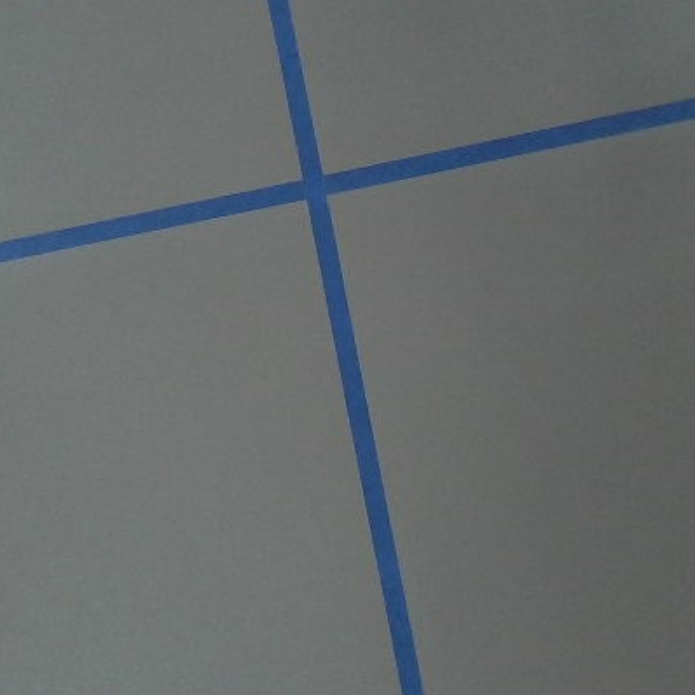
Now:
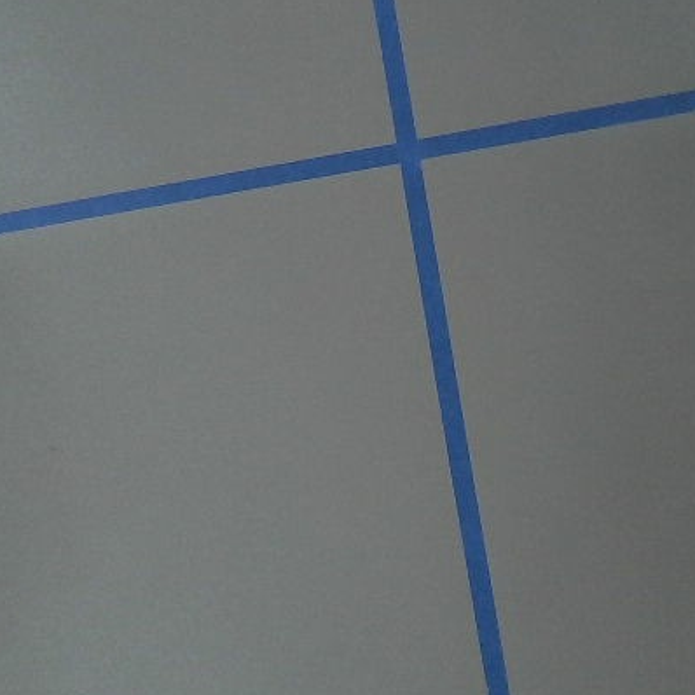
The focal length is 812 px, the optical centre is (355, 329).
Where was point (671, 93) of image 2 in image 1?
[569, 123]
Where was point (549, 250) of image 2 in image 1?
[456, 281]
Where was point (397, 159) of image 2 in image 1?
[303, 196]
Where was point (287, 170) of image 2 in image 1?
[194, 209]
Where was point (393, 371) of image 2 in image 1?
[307, 406]
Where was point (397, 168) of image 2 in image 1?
[303, 204]
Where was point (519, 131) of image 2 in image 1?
[423, 165]
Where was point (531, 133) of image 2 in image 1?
[435, 166]
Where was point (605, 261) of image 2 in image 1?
[511, 290]
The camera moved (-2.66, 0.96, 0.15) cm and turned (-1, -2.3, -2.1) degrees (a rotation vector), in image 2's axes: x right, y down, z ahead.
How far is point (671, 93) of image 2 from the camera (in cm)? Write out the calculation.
Match in image 1: (569, 123)
Lens distortion: small
Without the rotation = (569, 123) rotated by (1, 2.3, 2.1) degrees = (613, 114)
Parallax in x = 613 - 671 = -58 px
Pixels from centre = 613 - 355 = 258 px
Depth = (focal length * move right - pixels from centre * move ahead) / parallax = (812 * (-2.66) - 258 * 0.15) / (-58) = (-2159.92 - 38.7) / (-58) = -2198.62 / (-58) = 37.9 cm
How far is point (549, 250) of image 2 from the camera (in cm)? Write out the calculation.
Match in image 1: (456, 281)
Lens distortion: small
Without the rotation = (456, 281) rotated by (1, 2.3, 2.1) degrees = (491, 271)
Parallax in x = 491 - 549 = -58 px
Pixels from centre = 491 - 355 = 136 px
Depth = (focal length * move right - pixels from centre * move ahead) / parallax = (812 * (-2.66) - 136 * 0.15) / (-58) = (-2159.92 - 20.4) / (-58) = -2180.32 / (-58) = 37.6 cm
